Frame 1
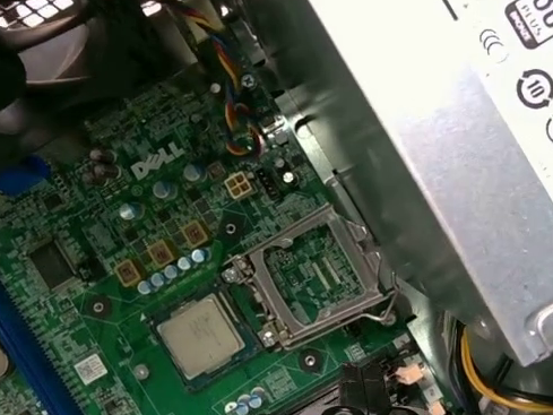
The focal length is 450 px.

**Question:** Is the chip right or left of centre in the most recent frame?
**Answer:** left

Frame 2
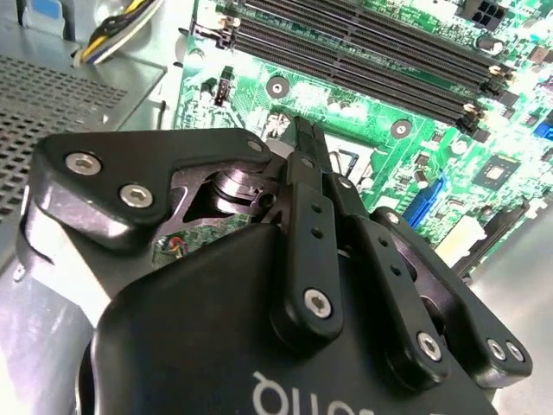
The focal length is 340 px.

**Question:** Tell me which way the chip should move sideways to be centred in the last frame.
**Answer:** left

